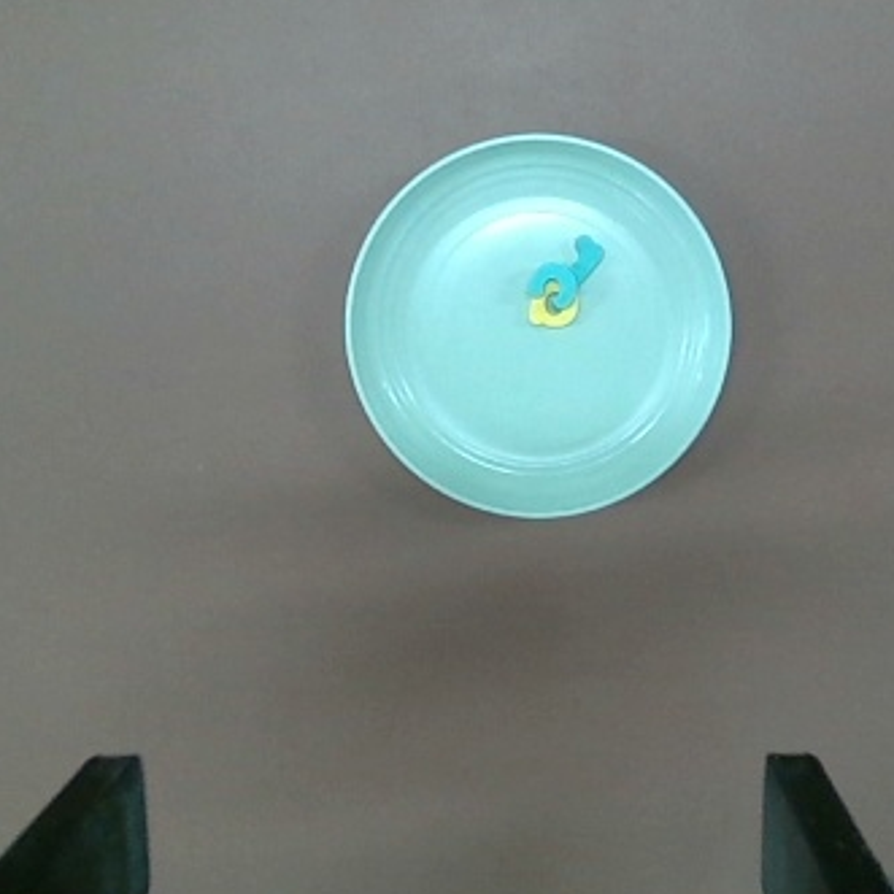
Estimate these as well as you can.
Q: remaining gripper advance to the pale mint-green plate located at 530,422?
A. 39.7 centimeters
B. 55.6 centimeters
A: A.
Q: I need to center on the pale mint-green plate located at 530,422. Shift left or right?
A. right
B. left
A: A.
